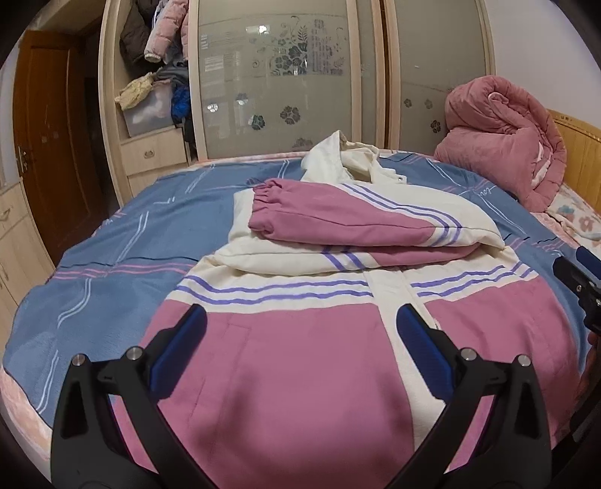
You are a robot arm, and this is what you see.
Give me the depth of the cream hood @ (342, 158). (Unit: centimetres) Leave out the unit. 58.8
need distance the cream hood @ (342, 158) to pixel (314, 261)
(Unit: centimetres) Leave out the unit. 39.9
whats closer to the camera pixel (314, 261) or the blue patterned sheet @ (112, 259) pixel (314, 261)
Are the camera and pixel (214, 210) separated by more than 20cm? Write 1 for yes and 0 for no. 1
